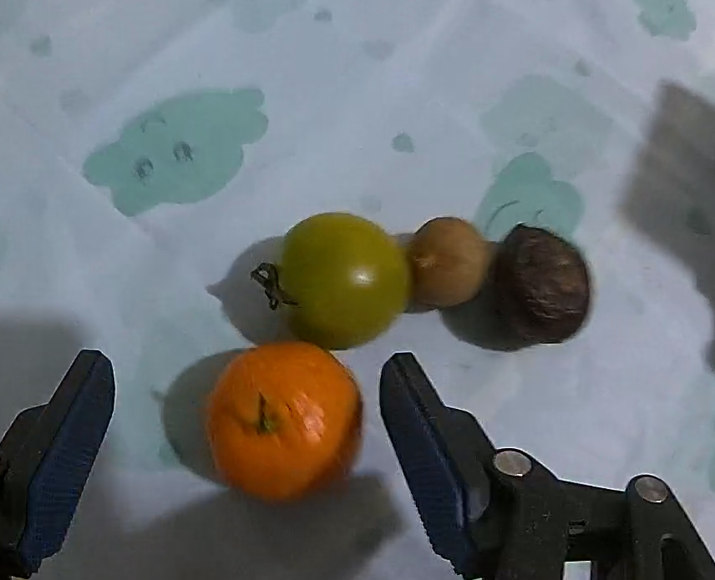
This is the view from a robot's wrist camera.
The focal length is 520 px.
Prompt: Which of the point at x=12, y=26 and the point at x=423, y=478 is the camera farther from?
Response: point at x=12, y=26

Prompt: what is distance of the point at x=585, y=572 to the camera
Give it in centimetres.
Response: 13.2

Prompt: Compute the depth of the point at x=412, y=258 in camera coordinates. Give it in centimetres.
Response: 14.0

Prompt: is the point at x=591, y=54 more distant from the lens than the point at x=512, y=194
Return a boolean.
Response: True

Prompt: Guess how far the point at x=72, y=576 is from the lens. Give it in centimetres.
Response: 11.7

